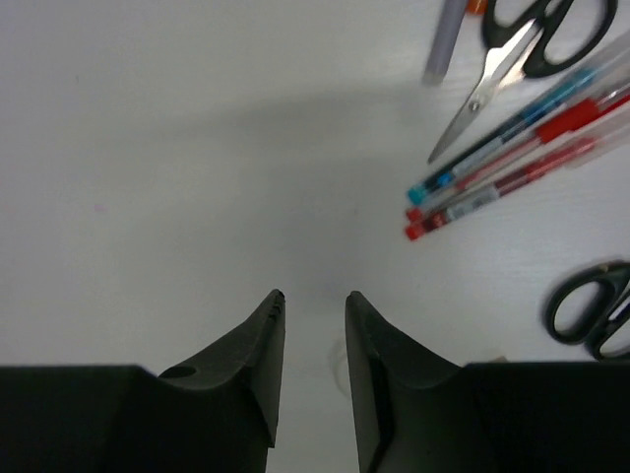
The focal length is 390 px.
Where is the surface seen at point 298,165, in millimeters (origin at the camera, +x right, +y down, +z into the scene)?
(-13, -47, 249)

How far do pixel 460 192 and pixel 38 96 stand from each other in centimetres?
29.9

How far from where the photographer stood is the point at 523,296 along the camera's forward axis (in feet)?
0.79

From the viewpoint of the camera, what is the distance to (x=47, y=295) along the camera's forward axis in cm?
33.6

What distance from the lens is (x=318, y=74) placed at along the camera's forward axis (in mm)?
228

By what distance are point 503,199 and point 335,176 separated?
0.10m

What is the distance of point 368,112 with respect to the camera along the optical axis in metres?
0.23

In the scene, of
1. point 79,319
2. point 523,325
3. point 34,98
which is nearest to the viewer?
point 523,325

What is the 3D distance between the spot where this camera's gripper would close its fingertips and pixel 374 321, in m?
0.04

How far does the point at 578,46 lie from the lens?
0.639 ft

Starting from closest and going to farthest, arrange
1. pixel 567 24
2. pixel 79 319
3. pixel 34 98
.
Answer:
pixel 567 24
pixel 34 98
pixel 79 319

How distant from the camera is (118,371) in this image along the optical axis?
3.4cm

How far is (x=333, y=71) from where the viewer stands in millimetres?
226

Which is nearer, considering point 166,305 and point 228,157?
point 228,157

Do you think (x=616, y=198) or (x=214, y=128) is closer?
(x=616, y=198)

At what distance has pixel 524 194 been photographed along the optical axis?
0.732 ft

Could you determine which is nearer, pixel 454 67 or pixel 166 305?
pixel 454 67

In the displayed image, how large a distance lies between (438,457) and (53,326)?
1.307 ft

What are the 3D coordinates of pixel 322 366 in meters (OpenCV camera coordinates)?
(0.002, 0.096, 0.293)

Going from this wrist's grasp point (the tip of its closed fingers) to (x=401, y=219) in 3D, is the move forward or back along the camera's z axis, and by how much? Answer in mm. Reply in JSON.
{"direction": "forward", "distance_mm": 96}

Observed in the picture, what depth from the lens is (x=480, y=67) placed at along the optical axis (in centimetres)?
20.8

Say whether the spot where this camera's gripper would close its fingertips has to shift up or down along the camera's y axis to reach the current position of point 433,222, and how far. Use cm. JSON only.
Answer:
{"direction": "up", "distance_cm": 3.4}

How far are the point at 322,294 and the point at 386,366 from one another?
0.652 feet

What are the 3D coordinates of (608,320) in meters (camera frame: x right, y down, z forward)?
(0.173, 0.049, 0.229)

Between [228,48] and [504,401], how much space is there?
0.25m

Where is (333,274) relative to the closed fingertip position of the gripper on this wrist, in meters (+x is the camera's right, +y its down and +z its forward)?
(0.011, 0.001, 0.118)

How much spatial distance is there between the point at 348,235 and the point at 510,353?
0.436ft
